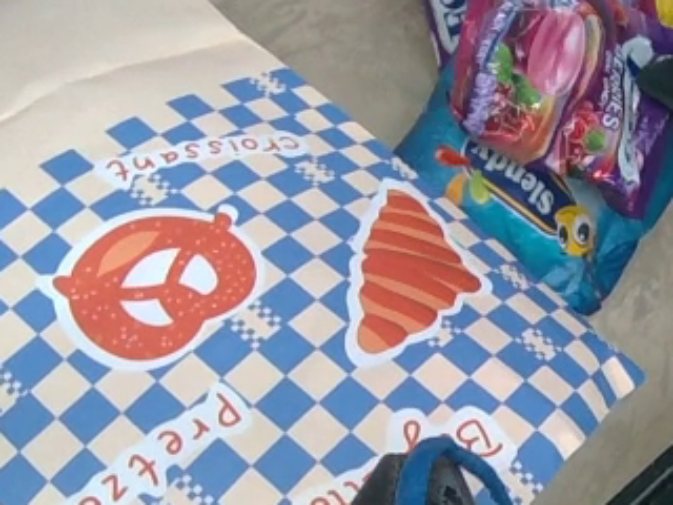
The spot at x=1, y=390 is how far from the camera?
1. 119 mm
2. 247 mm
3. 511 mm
2
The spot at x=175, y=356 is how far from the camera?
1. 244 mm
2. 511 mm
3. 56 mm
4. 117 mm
1
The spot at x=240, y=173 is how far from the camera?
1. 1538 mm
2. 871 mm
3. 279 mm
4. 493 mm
3
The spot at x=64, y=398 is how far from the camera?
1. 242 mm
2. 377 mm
1
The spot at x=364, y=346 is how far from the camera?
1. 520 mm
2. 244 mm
2
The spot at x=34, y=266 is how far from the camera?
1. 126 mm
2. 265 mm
2
